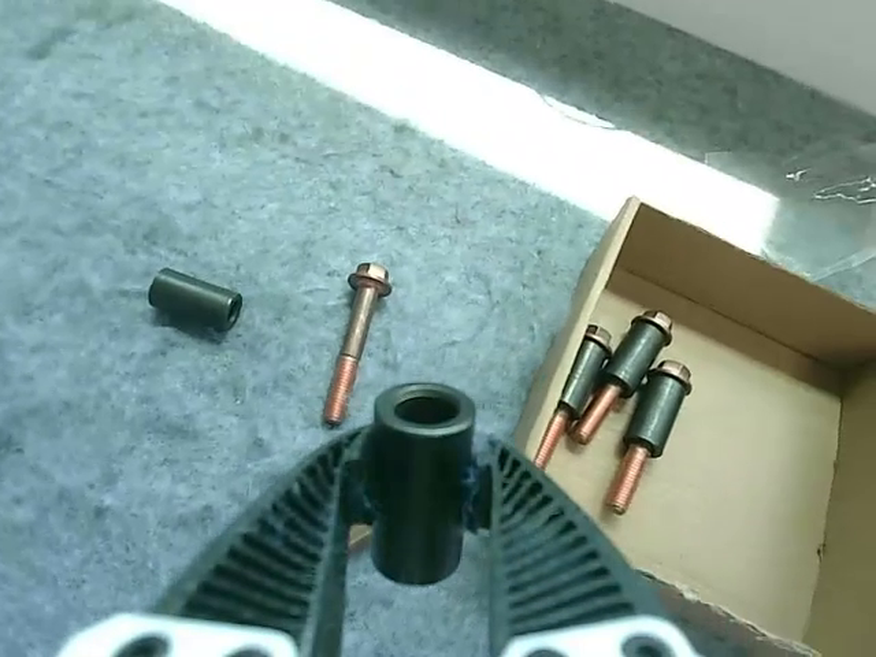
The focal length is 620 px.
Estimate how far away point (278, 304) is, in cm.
28.7
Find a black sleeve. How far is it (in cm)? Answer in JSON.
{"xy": [426, 513], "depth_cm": 11.2}
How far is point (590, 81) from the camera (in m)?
0.39
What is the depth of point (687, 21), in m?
0.42
